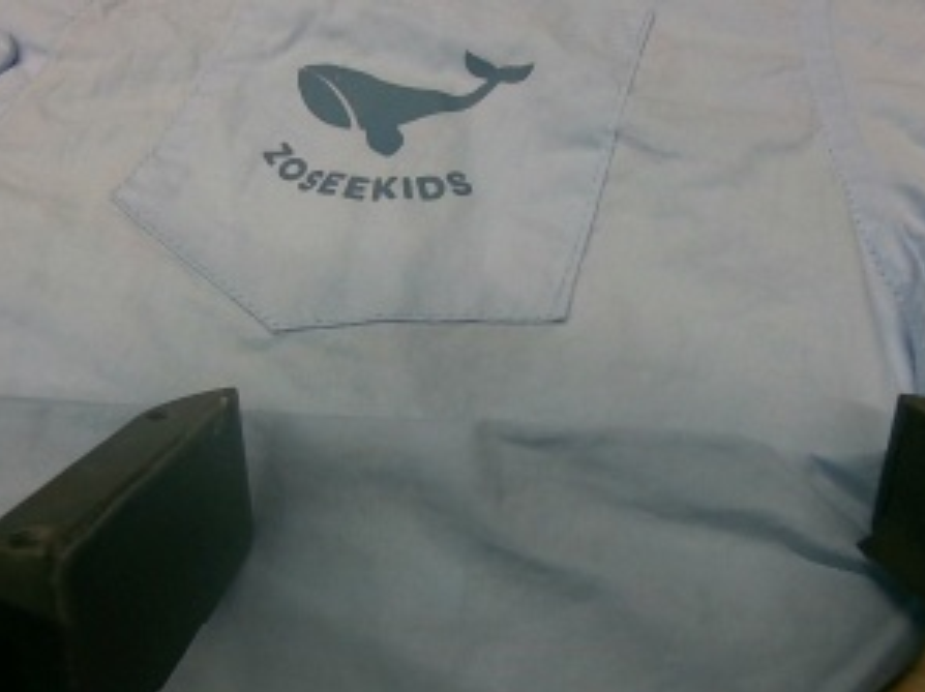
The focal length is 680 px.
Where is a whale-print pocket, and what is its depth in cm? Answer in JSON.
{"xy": [370, 178], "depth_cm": 12.6}
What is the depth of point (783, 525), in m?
0.086
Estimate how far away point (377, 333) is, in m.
0.112
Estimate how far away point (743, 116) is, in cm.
13.3
